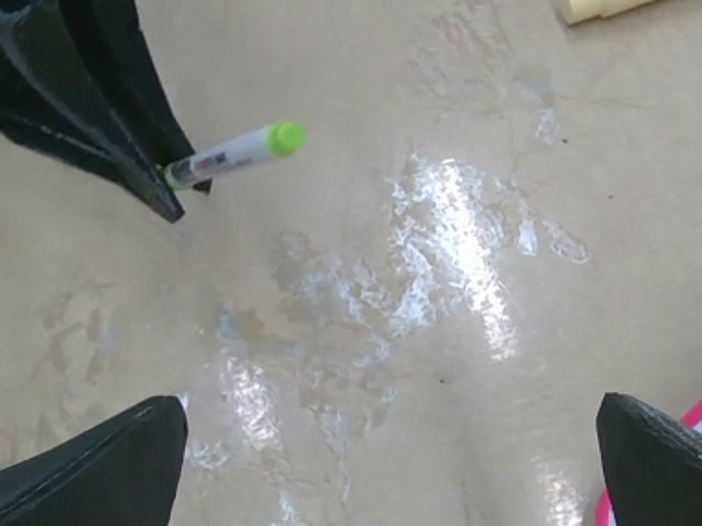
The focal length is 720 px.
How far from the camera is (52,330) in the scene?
1.359 feet

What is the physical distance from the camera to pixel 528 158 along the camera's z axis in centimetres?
40.3

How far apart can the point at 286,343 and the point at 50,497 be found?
293 millimetres

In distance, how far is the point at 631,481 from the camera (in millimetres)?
123

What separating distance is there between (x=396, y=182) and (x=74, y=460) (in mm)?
325

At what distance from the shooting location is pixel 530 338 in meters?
0.361

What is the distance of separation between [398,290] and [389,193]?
0.059 meters

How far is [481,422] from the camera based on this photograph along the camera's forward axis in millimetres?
348

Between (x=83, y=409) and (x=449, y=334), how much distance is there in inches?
7.90

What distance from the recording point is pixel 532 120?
41.3 cm

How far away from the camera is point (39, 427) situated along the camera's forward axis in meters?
0.391

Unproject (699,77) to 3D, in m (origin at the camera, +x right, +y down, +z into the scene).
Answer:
(0.197, -0.105, 0.404)

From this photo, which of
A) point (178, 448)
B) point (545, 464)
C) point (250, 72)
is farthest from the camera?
point (250, 72)

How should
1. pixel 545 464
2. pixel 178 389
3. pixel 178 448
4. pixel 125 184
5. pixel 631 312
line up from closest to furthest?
pixel 178 448 < pixel 125 184 < pixel 545 464 < pixel 631 312 < pixel 178 389

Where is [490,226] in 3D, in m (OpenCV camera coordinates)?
(0.076, -0.020, 0.390)

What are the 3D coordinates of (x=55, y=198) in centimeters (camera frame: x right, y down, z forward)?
(-17.8, -3.8, 45.1)

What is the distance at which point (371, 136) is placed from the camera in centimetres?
42.8

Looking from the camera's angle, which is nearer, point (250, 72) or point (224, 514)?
point (224, 514)

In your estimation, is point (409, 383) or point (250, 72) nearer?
point (409, 383)

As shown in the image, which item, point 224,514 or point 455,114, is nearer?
point 224,514

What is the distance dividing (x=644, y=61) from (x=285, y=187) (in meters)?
0.219

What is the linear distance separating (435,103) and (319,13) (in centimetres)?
10.4

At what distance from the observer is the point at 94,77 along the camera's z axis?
0.892 feet
